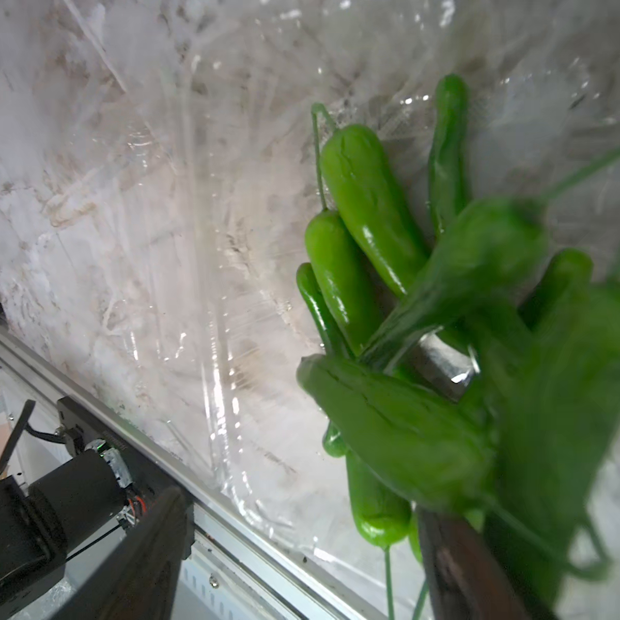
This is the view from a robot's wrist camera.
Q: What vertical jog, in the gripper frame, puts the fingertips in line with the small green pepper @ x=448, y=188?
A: 2.7 inches up
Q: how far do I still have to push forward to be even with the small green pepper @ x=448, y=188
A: 2.4 inches
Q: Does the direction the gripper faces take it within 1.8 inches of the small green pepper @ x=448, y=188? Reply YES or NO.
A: NO
